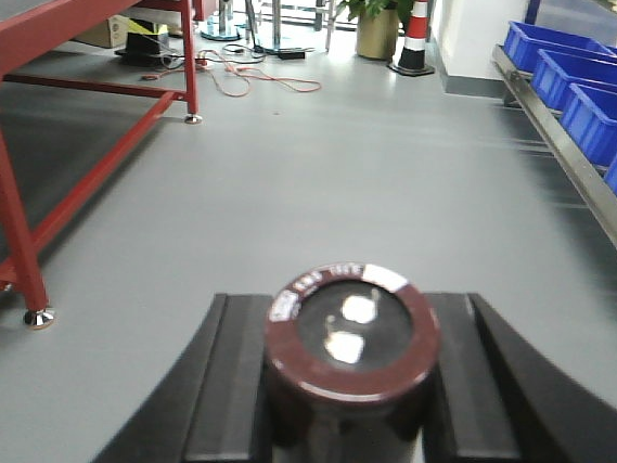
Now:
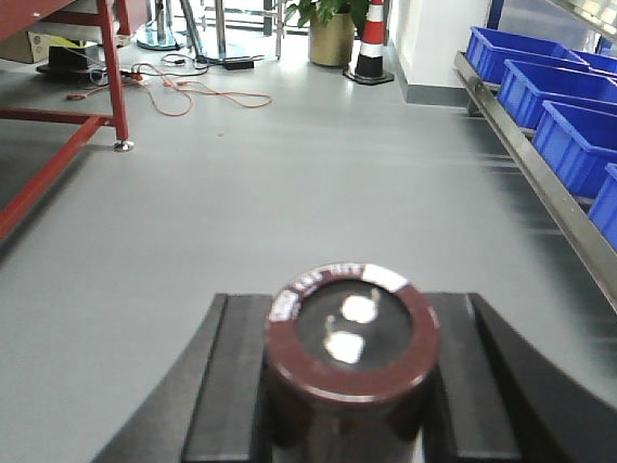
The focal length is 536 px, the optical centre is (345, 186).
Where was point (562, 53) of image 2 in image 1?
[594, 47]
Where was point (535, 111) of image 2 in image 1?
[563, 93]
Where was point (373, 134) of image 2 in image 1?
[413, 118]
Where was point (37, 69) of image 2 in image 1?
[115, 53]
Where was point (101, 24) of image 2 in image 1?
[181, 10]
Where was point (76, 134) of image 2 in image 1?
[154, 107]
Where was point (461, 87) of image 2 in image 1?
[499, 79]
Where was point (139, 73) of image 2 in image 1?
[204, 58]
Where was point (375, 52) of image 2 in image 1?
[418, 46]
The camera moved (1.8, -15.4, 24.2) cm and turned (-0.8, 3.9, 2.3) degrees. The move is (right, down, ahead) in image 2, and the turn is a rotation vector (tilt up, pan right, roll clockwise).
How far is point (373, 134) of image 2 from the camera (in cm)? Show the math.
Match in image 1: (413, 118)
Lens distortion: small
Without the rotation = (413, 118) rotated by (0.8, -3.9, -2.3) degrees = (373, 109)
Disparity in y = 109 − 134 = -25 px
Pixels from centre = 109 − 186 = -77 px
Depth = (focal length × move down − pixels from centre × move ahead) / disparity = (536 × (-15.4) − (-77) × 24.2) / (-25) = (-8254.4 − (-1863.4)) / (-25) = -6391 / (-25) = 255.6 cm
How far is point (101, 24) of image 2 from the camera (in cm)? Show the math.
Match in image 1: (181, 10)
Lens distortion: small
Without the rotation = (181, 10) rotated by (0.8, -3.9, -2.3) degrees = (132, 5)
Disparity in x = 132 − 101 = 31 px
Pixels from centre = 132 − 345 = -213 px
Depth = (focal length × move right − pixels from centre × move ahead) / disparity = (536 × 1.8 − (-213) × 24.2) / 31 = (964.8 − (-5154.6)) / 31 = 6119.4 / 31 = 197.4 cm
